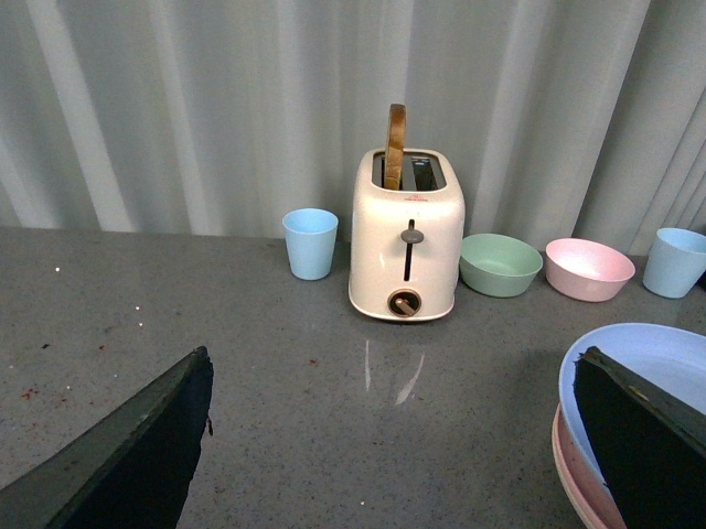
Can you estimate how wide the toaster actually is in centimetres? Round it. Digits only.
12
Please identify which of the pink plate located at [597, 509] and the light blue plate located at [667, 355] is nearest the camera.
pink plate
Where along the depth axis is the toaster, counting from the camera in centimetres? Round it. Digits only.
48
